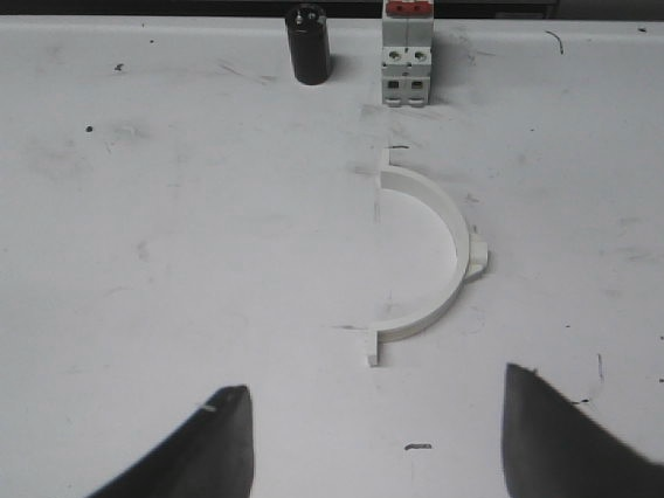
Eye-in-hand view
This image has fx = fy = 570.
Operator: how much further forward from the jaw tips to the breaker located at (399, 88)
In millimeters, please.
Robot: Approx. 349 mm.
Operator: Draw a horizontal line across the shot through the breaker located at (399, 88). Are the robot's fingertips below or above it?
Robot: Below.
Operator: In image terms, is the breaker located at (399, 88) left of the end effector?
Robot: No.
